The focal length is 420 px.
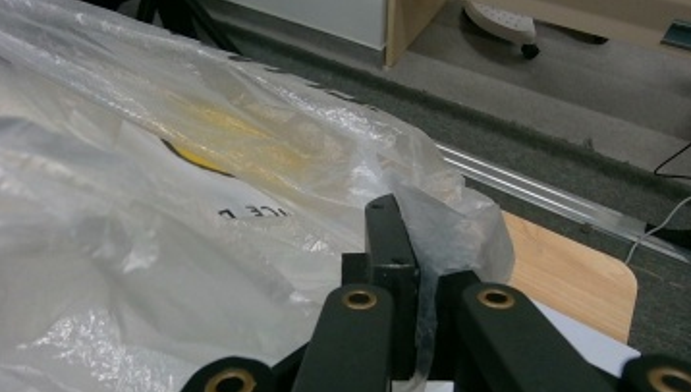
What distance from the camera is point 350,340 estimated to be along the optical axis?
0.195 feet

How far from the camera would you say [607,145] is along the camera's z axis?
4.274 feet

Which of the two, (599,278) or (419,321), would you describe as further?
(599,278)

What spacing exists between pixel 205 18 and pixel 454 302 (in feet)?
5.406

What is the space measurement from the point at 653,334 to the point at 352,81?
118.3 cm

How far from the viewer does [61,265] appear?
0.683 ft

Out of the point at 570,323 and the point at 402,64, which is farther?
the point at 402,64

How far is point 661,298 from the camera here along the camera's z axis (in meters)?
1.021

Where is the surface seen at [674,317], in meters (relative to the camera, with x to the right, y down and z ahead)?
(0.803, 0.297, 0.990)

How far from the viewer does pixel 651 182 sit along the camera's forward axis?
3.960 ft

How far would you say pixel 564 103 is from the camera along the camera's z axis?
1.432m

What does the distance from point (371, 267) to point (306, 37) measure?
1.746 meters

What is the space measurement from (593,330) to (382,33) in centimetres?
135.2

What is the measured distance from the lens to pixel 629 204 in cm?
116.7

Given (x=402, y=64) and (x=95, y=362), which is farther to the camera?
(x=402, y=64)

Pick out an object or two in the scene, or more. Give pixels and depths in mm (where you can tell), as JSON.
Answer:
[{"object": "bag", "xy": [143, 205]}, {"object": "wooden board", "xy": [568, 275], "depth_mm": 404}]

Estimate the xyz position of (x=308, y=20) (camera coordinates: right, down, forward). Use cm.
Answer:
(-14.6, -68.9, 164.6)

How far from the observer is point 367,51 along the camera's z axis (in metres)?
1.583
